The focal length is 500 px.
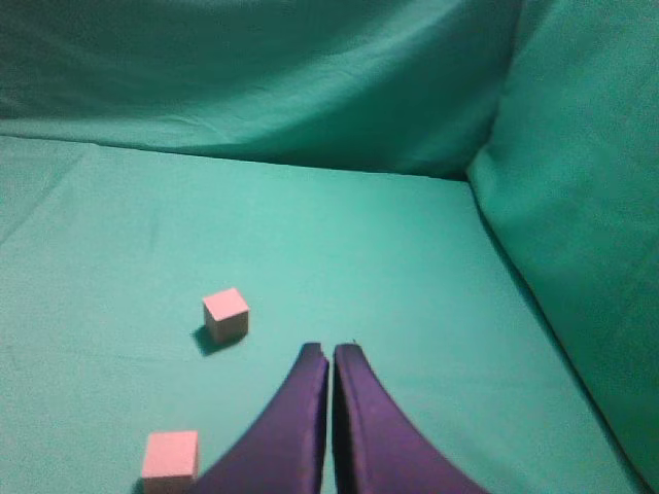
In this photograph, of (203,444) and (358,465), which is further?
(203,444)

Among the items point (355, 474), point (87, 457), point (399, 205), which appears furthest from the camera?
point (399, 205)

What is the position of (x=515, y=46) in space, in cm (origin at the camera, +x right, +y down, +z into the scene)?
(22.5, -22.2, 62.3)

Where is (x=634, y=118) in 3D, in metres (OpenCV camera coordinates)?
(0.234, -0.085, 0.394)

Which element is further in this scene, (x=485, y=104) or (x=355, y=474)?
(x=485, y=104)

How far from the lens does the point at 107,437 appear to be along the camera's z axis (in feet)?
1.161

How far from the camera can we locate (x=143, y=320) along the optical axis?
44.9 cm

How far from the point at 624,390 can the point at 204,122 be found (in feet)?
1.917

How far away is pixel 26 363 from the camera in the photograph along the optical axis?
40.0cm

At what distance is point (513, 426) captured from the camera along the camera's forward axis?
38.1 cm

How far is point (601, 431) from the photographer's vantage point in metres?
0.380

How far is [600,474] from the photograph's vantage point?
351 millimetres

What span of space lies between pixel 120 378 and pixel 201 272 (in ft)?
0.454

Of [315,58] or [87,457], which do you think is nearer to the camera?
[87,457]

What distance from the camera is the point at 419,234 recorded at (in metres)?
0.591

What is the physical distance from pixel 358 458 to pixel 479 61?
650mm

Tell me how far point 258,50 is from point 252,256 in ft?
0.939

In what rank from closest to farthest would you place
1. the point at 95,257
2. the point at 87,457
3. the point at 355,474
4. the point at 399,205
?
the point at 355,474 → the point at 87,457 → the point at 95,257 → the point at 399,205

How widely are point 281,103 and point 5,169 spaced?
36.3 cm

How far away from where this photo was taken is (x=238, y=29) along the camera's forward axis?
0.642 meters

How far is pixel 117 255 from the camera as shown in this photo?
522 millimetres

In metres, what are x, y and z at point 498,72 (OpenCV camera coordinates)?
(0.214, -0.200, 0.652)

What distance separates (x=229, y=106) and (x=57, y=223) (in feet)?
0.880
